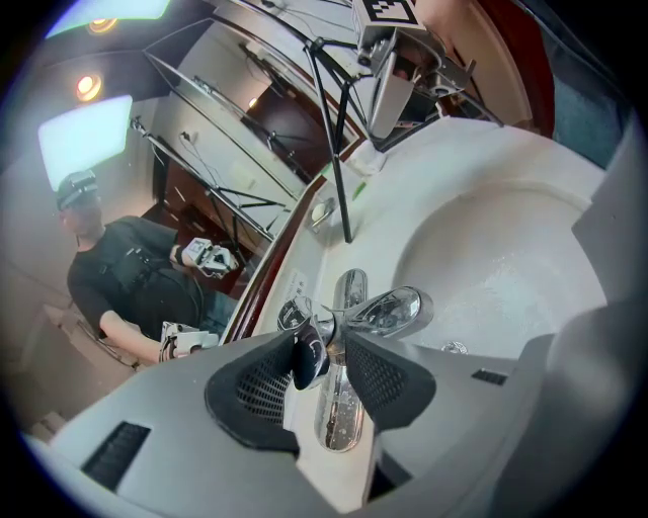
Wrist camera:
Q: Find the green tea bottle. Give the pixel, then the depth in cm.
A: I'd need a view that shows the green tea bottle, and this one doesn't.
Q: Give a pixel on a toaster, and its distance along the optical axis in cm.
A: No toaster in view, so I can't say.
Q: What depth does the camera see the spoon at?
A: No spoon in view, so I can't say.
Q: Give a pixel on a handle, and its distance along the optical axis in cm.
A: column 309, row 363, 9.7 centimeters
Q: Point to the faucet, then give the depth in cm.
A: column 395, row 309, 9.6 centimeters
